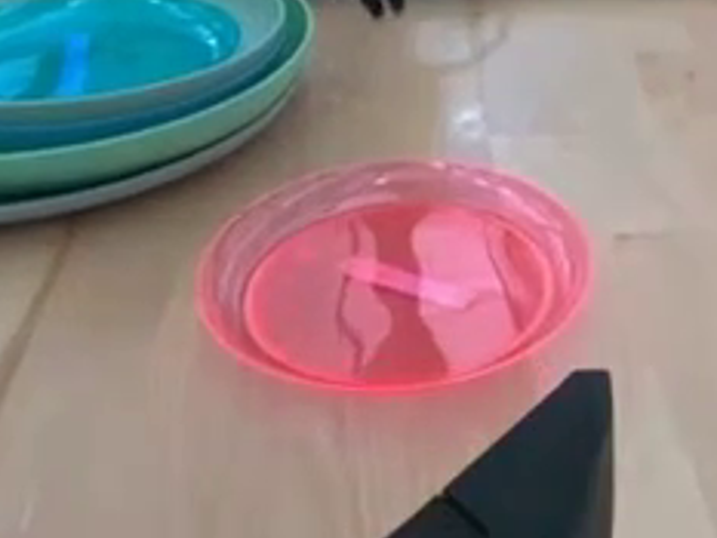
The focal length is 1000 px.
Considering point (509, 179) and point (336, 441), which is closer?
point (336, 441)

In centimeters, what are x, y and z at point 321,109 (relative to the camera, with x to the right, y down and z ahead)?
(-1.7, -8.6, 55.4)

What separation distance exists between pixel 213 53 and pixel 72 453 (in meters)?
0.253

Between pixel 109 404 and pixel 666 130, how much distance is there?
0.303 meters

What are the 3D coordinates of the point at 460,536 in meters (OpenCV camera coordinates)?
(0.007, 0.018, 0.068)

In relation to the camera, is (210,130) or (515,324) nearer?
(515,324)

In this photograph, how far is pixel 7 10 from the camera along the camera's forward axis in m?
0.587

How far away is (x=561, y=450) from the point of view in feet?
0.270

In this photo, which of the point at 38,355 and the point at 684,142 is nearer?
the point at 38,355

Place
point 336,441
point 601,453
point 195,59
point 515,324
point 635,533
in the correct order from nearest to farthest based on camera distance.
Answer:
point 601,453
point 635,533
point 336,441
point 515,324
point 195,59

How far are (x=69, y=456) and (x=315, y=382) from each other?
0.271 feet

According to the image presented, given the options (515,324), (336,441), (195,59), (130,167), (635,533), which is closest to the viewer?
(635,533)

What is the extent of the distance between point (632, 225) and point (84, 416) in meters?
0.235

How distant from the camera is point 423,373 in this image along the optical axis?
1.225ft

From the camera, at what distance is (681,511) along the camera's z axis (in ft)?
1.009

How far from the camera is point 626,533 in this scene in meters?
0.304

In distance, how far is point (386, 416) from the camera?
0.359 m

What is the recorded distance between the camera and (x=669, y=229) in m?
0.435

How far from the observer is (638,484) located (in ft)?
1.048

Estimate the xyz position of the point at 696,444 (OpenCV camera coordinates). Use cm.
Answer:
(11.6, 6.1, 32.9)

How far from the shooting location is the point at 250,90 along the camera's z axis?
1.599 ft

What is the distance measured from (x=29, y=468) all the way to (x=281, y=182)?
0.186 metres

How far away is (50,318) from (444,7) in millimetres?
350
